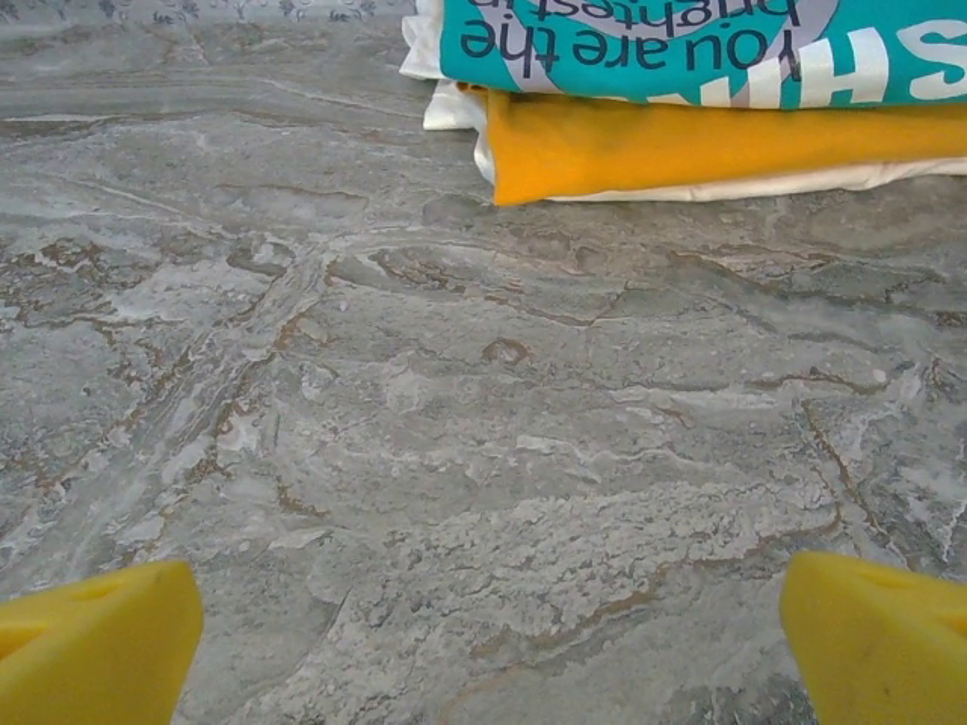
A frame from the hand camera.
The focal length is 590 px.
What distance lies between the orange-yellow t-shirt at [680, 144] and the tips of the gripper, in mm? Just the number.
189
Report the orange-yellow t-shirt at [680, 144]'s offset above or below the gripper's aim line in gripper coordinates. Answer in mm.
up by 52
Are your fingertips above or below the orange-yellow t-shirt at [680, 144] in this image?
below
